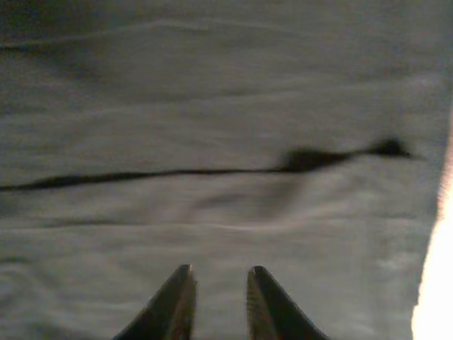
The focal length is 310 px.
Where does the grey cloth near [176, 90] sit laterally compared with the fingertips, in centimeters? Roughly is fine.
It comes to 3 centimeters to the left.

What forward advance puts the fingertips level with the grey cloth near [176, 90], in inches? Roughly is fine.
About 5 inches.

